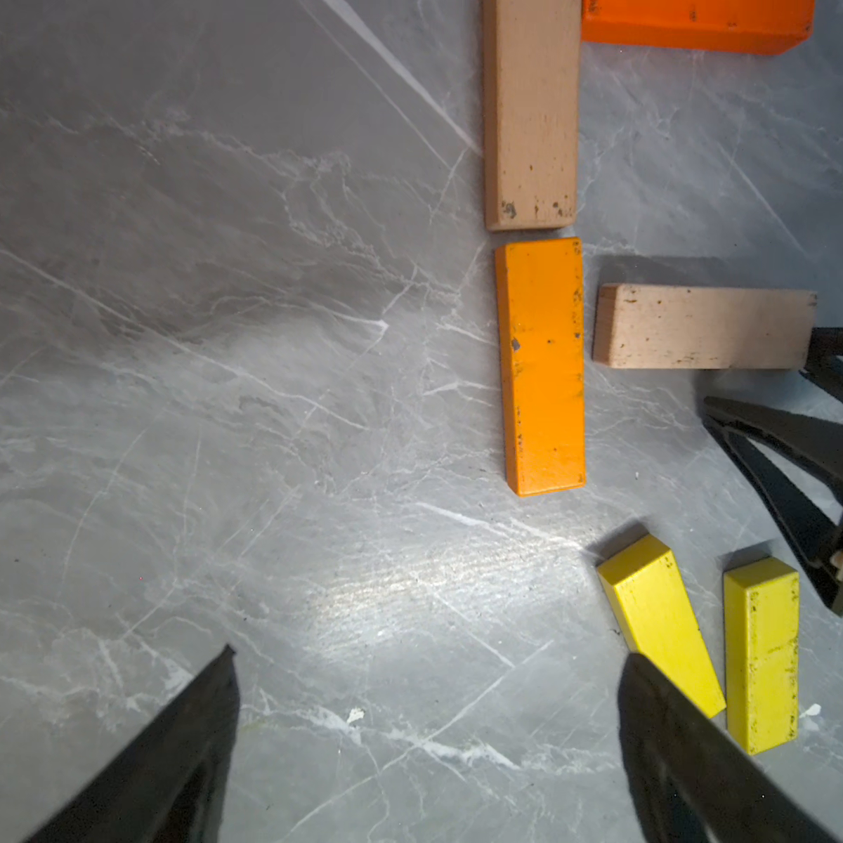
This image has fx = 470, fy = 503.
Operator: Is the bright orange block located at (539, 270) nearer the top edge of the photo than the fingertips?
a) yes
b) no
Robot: a) yes
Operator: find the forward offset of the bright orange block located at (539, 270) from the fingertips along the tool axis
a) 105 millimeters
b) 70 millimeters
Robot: a) 105 millimeters
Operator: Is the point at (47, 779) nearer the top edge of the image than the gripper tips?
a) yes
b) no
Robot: b) no
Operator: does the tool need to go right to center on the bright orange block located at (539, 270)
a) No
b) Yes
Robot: b) Yes
